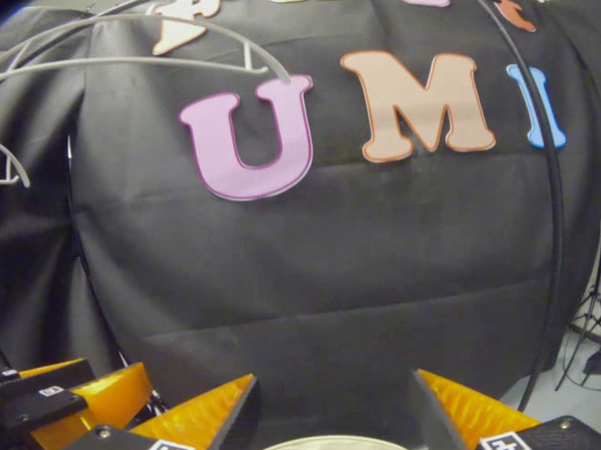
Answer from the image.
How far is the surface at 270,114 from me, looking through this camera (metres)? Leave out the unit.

0.597

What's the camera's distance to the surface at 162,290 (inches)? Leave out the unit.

22.5

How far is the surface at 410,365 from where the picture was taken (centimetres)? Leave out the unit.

57.9

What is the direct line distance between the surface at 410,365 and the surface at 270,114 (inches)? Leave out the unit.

28.8

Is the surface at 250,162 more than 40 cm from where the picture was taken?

Yep

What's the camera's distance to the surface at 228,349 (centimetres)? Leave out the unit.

58.1

